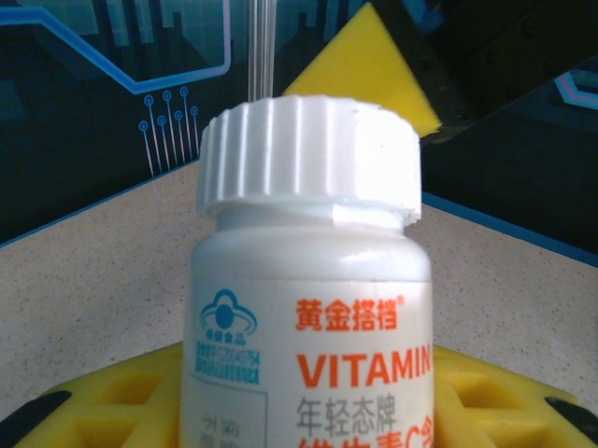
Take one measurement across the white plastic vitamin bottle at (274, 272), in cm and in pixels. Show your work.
True span ≈ 3.6 cm
Edge pixels: (191, 272), (430, 272)
Apparent span = 430 - 191 = 239 px
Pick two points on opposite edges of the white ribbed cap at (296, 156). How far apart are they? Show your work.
True span ≈ 3.6 cm
Edge pixels: (202, 153), (419, 162)
Apparent span = sqrt((419 - 202)^2 + (162 - 153)^2) = 217 px
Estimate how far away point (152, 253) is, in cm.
48.2
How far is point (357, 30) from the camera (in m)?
0.138
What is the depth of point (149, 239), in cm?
50.4
